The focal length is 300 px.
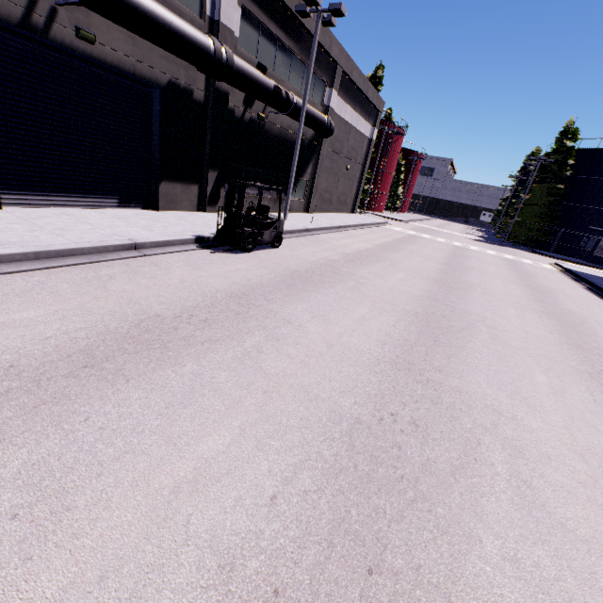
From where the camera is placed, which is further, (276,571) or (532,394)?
(532,394)

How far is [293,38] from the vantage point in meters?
16.2

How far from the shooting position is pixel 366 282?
9.86m

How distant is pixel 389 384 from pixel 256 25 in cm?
1724

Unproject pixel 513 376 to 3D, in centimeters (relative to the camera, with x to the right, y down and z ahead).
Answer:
(406, 143, 577)

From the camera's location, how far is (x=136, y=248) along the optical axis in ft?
26.5

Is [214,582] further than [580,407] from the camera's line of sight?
No

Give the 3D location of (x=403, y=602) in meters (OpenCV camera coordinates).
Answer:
(0.74, 2.18, 2.19)

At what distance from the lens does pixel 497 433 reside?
4.12 meters

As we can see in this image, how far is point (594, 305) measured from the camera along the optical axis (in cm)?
1361

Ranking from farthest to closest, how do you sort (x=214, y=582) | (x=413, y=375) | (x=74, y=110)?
(x=74, y=110)
(x=413, y=375)
(x=214, y=582)

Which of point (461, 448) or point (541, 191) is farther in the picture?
point (541, 191)

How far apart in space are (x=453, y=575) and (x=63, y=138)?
13194mm

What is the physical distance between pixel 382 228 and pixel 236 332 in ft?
81.3

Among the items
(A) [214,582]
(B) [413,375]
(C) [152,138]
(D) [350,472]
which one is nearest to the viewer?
(A) [214,582]

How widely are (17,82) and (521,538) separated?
13650 mm

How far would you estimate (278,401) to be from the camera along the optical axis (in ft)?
12.7

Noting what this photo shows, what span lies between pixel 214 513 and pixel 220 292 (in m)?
4.80

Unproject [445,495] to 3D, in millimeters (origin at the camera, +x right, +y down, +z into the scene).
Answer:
(1466, 1975, 3076)

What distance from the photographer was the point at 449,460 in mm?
3520

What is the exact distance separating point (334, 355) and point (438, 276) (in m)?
9.53

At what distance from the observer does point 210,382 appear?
12.9 feet

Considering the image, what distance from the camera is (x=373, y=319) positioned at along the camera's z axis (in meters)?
7.00
